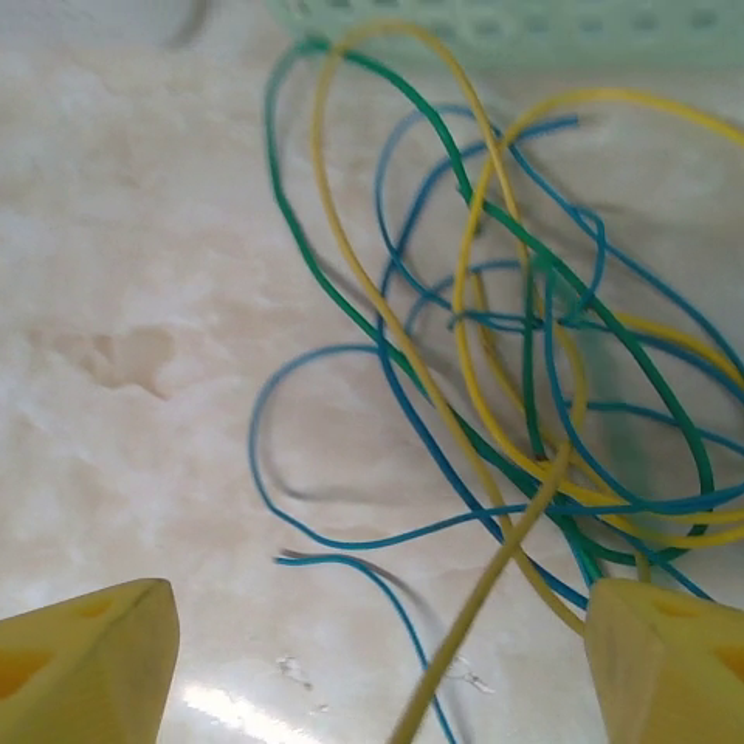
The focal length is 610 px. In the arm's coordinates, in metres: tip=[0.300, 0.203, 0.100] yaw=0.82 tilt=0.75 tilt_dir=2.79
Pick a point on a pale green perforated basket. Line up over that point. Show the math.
Pale green perforated basket: pixel (555, 34)
Spot straight below the gripper: (485, 566)
Offset right in the picture ≈ 0.031 m
Offset up in the picture ≈ 0.162 m
Picture right, in the arm's axes = (cos(yaw), sin(yaw)) = (cos(0.82), sin(0.82)) = (0.682, 0.731)
Picture up, in the arm's axes = (-sin(yaw), cos(yaw)) = (-0.731, 0.682)
Move = offset right * picture right + offset up * picture up = 0.031 * (0.682, 0.731) + 0.162 * (-0.731, 0.682) = (-0.097, 0.133) m
New position = tip + move = (0.300, 0.203) + (-0.097, 0.133) = (0.203, 0.336) m
Distance to move = sqrt((-0.097)^2 + 0.133^2) = 0.165 m
Already lined up (within 0.02 m)? 0.165 >= 0.02, so no
